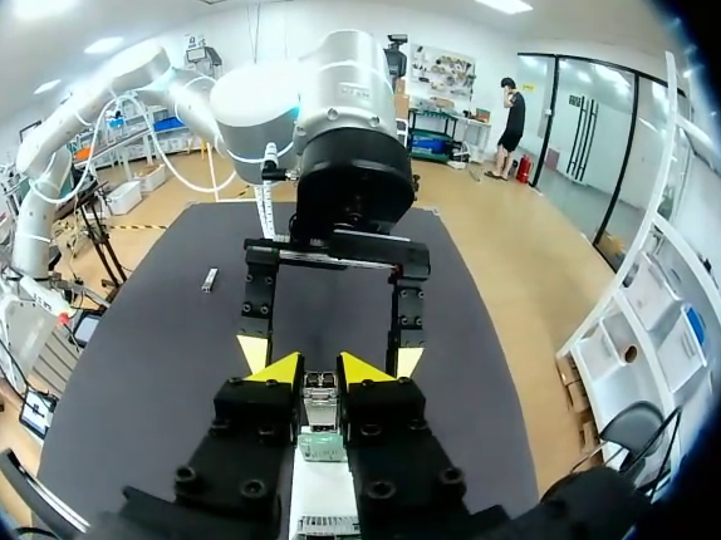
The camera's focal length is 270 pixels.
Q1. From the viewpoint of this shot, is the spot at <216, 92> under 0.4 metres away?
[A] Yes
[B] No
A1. A

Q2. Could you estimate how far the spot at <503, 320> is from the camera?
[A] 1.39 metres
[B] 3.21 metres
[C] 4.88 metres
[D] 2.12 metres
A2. A

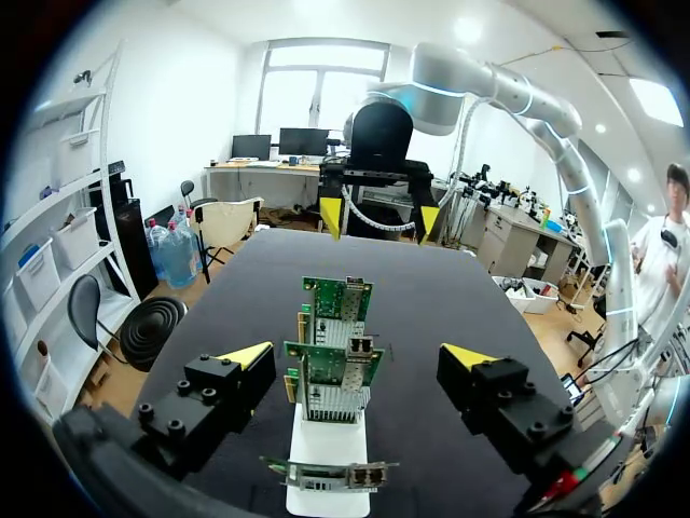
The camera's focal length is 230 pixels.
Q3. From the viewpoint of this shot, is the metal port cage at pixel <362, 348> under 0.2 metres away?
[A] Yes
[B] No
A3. A

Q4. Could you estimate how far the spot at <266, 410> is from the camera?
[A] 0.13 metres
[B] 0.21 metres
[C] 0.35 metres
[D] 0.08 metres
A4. B

